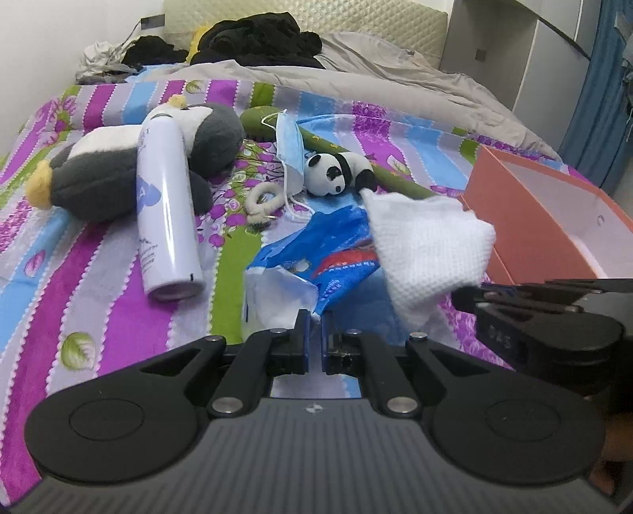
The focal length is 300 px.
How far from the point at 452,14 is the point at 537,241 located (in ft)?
6.801

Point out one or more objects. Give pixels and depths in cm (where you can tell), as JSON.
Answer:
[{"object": "blue tissue pack", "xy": [317, 253], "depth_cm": 19.1}, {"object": "grey duvet", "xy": [356, 83], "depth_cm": 60.8}, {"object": "small fuzzy ring", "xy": [265, 198]}, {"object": "grey-white penguin plush", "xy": [119, 166], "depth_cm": 26.3}, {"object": "white spray can", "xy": [166, 214], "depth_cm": 24.0}]

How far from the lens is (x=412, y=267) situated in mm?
190

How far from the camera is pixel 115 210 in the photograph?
28.6cm

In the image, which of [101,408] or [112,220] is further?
[112,220]

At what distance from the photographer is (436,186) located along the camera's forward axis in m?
0.450

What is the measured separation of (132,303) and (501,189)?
41.1cm

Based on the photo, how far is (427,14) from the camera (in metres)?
1.375

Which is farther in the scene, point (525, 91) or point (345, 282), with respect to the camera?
point (525, 91)

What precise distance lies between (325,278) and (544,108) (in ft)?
7.578

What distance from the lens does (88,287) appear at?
0.233 metres

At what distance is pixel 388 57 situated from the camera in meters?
0.910

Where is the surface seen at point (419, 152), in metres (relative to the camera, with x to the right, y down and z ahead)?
(0.208, -0.191, 0.543)

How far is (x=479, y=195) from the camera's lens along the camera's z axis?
1.154ft

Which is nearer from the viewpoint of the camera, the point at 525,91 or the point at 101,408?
the point at 101,408

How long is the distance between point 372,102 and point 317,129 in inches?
6.18

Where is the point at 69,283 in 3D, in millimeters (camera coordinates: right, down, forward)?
(-256, 37, 228)

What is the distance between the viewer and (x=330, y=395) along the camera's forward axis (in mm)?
202
